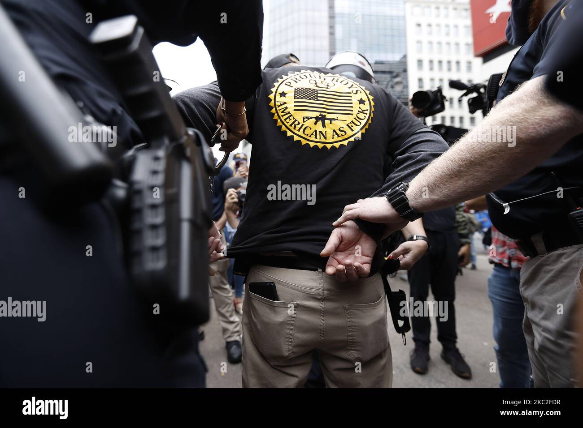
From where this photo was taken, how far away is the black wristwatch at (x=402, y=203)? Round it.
I'd say 93 centimeters.
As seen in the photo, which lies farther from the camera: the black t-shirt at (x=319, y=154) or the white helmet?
The white helmet is further.
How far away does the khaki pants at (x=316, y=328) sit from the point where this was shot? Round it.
Somewhere near 103 centimeters.
